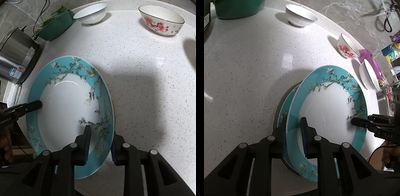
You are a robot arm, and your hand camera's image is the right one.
- I want to know how far pixel [265, 143] is from the camera. Tell me briefly.
- The camera is separated from pixel [265, 143] by 6.4 cm.
- I want to know how far the teal plate near [327, 108] is from the camera. Tell me briefly.
- The camera is separated from the teal plate near [327, 108] by 19.2 cm.
- I want to know how far the floral bowl near [347, 47] is from the camera. Tell me briefly.
- The camera is separated from the floral bowl near [347, 47] by 28.7 cm.
- I want to know how far the wide white bowl near [369, 77] is from the camera. Tell me briefly.
- The camera is separated from the wide white bowl near [369, 77] by 29.8 cm.
- I want to know how far pixel [346, 104] is from the camera. Tell me briefly.
- The camera is separated from pixel [346, 104] by 22.0 cm.
- I want to know how far pixel [361, 120] is from the camera. Tell me briefly.
- The camera is separated from pixel [361, 120] by 19.6 cm.
- Camera-to-pixel [252, 113] range? Tell me briefly.
- The camera is separated from pixel [252, 113] by 12.0 cm.
